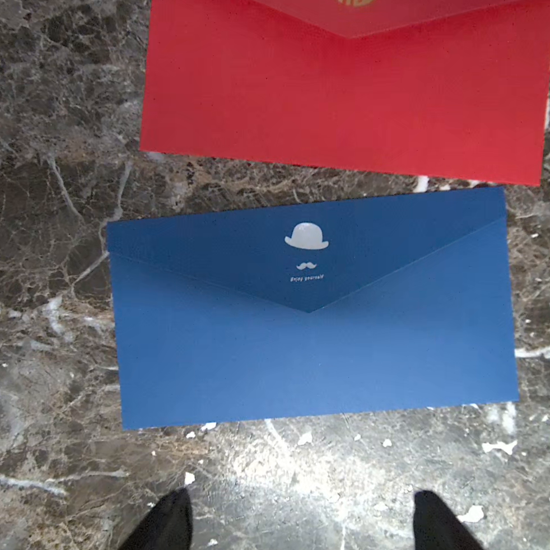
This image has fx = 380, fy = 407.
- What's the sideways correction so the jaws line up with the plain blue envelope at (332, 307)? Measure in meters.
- Right by 0.023 metres
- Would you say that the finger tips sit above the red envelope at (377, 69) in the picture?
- No
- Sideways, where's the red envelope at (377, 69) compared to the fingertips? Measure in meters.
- Right by 0.047 metres
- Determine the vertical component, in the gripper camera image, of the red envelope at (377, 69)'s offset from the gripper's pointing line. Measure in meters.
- Up by 0.098 metres
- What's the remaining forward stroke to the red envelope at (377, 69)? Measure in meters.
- Approximately 0.174 metres
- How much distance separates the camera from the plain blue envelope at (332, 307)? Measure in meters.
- Approximately 0.208 metres
